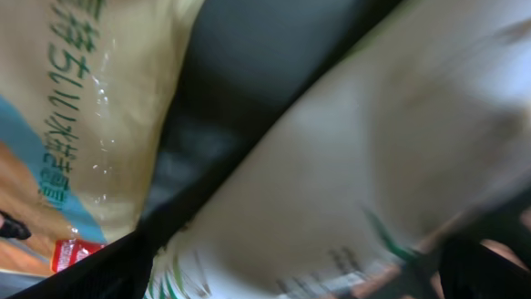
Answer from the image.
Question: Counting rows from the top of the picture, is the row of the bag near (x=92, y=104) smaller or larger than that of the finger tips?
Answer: smaller

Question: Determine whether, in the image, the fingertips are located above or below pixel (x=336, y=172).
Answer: below

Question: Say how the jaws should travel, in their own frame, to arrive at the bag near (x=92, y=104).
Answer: 1.8 inches left, 2.0 inches up, 0.2 inches back

